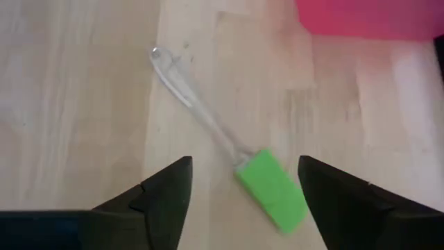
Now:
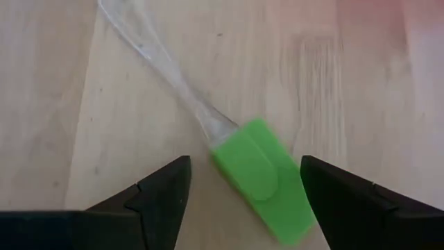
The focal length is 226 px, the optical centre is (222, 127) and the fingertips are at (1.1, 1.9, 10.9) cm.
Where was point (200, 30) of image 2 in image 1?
[227, 89]
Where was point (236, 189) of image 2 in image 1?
[252, 197]
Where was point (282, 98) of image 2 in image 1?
[280, 134]
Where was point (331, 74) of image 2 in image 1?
[311, 116]
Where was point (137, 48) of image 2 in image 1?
[182, 99]
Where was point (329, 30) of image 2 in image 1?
[309, 85]
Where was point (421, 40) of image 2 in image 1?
[367, 90]
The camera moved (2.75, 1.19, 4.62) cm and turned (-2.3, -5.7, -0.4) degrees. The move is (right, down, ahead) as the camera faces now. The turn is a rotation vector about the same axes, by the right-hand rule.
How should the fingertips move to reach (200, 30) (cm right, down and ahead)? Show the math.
Same point in image 1: (227, 89)
Lens distortion: small
Without the rotation = (227, 89) rotated by (2.3, 5.7, 0.4) degrees = (250, 79)
Parallax in x = 250 - 200 = 50 px
Pixels from centre = 250 - 222 = 28 px
Depth = (focal length * move right - pixels from centre * move ahead) / parallax = (226 * 2.75 - 28 * 4.62) / 50 = (621.5 - 129.36) / 50 = 492.14 / 50 = 9.8 cm
Right of the camera = (x - centre x) * depth / focal length = (200 - 222) * 9.8 / 226 = -1.0 cm
Down from the camera = (y - centre y) * depth / focal length = (30 - 127) * 9.8 / 226 = -4.2 cm
From the fingertips = (right, down, depth) - fingertips = (-1.0, -4.2, 9.8) - (1.1, 1.9, 10.9) = (-2.1, -6.1, -1.1) cm
Between the fingers? no
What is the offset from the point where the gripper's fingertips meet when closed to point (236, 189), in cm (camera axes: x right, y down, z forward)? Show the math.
Same point in image 1: (252, 197)
Lens distortion: small
Without the rotation = (252, 197) rotated by (2.3, 5.7, 0.4) degrees = (274, 189)
Parallax in x = 274 - 236 = 38 px
Pixels from centre = 274 - 222 = 52 px
Depth = (focal length * move right - pixels from centre * move ahead) / parallax = (226 * 2.75 - 52 * 4.62) / 38 = (621.5 - 240.24) / 38 = 381.26 / 38 = 10.0 cm
Right of the camera = (x - centre x) * depth / focal length = (236 - 222) * 10.0 / 226 = 0.6 cm
Down from the camera = (y - centre y) * depth / focal length = (189 - 127) * 10.0 / 226 = 2.7 cm
From the fingertips = (right, down, depth) - fingertips = (0.6, 2.7, 10.0) - (1.1, 1.9, 10.9) = (-0.5, 0.8, -0.9) cm
Between the fingers? yes
